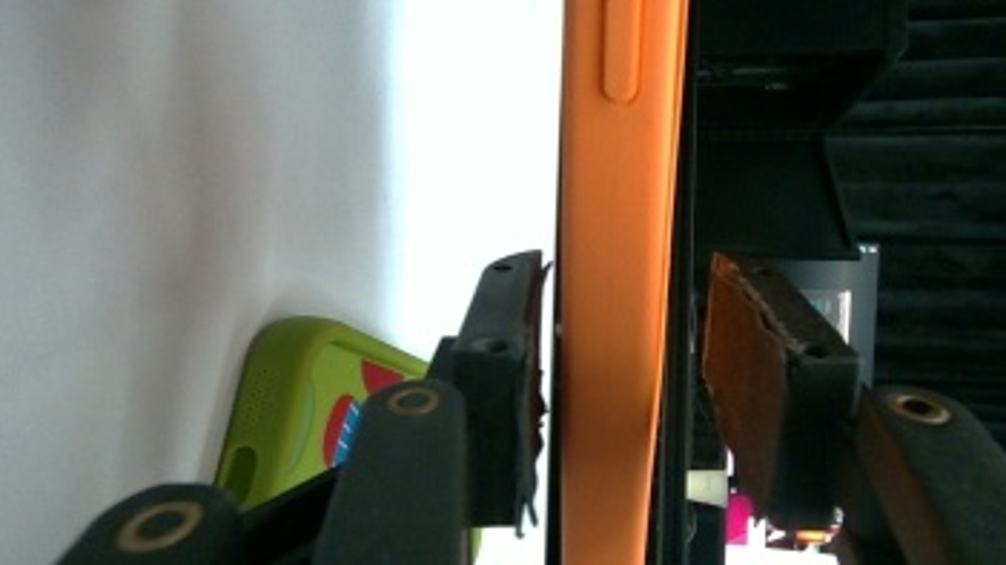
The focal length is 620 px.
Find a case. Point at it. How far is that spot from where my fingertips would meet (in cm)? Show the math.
Where the fingertips would meet: pixel (613, 302), depth ≈ 11.2 cm
Case: pixel (617, 268), depth ≈ 8.1 cm
Forward = object depth − fingertip depth = 8.1 − 11.2 = -3.1 cm
Right of the fingertips ≈ -0.2 cm
Down from the fingertips ≈ -0.7 cm
Total distance = √(forward² + right² + down²) = √((-3.1)² + (-0.2)² + (-0.7)²) = 3.2 cm
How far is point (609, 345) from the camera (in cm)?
8.7
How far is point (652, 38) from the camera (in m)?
0.06
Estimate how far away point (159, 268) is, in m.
0.11
